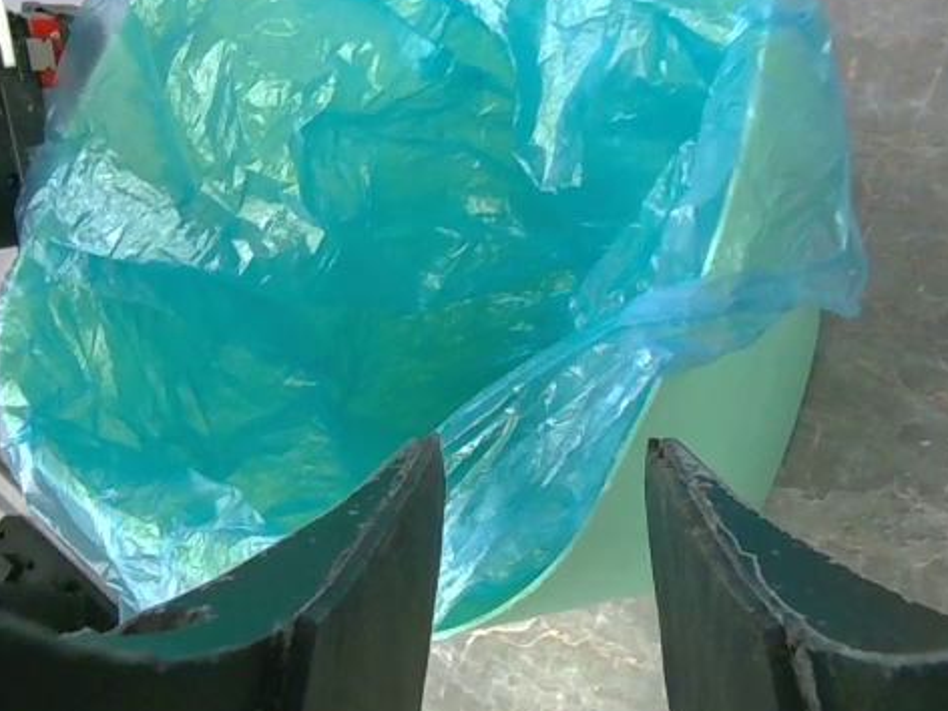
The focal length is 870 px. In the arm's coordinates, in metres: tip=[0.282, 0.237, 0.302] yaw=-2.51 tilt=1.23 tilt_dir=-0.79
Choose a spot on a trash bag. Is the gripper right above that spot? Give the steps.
Trash bag: pixel (446, 89)
Spot straight below the gripper: (598, 481)
Error right in the picture: about -0.065 m
Error up in the picture: about 0.138 m
Picture right, in the arm's axes = (cos(yaw), sin(yaw)) = (cos(-2.51), sin(-2.51)) = (-0.807, -0.590)
Picture up, in the arm's axes = (-sin(yaw), cos(yaw)) = (0.590, -0.807)
Move = error right * picture right + error up * picture up = -0.065 * (-0.807, -0.590) + 0.138 * (0.590, -0.807) = (0.134, -0.073) m
Target = tip + move = (0.282, 0.237) + (0.134, -0.073) = (0.416, 0.164) m
Length of the move = sqrt(0.134^2 + (-0.073)^2) = 0.153 m
Lined up (within 0.02 m)? 0.153 >= 0.02, so no
